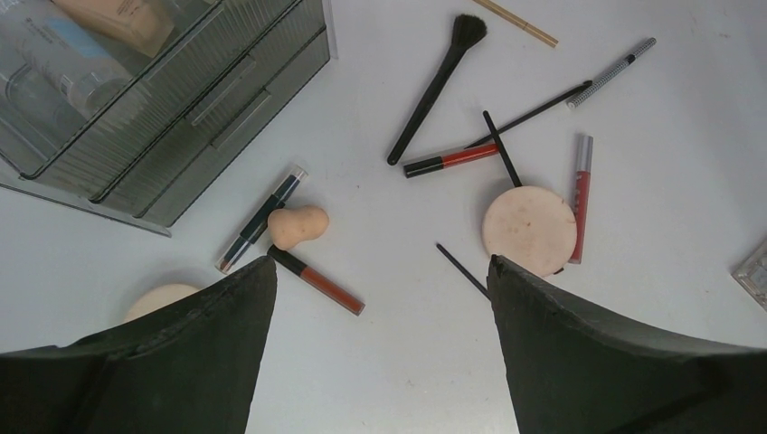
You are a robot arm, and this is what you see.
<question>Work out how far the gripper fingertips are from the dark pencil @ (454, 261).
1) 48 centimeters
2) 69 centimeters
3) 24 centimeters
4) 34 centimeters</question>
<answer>3) 24 centimeters</answer>
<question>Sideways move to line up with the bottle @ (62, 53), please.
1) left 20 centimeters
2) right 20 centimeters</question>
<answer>1) left 20 centimeters</answer>
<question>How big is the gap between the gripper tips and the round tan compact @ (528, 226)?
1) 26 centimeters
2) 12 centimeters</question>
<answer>1) 26 centimeters</answer>
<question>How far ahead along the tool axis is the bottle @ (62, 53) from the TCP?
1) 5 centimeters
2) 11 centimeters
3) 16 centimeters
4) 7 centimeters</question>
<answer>3) 16 centimeters</answer>
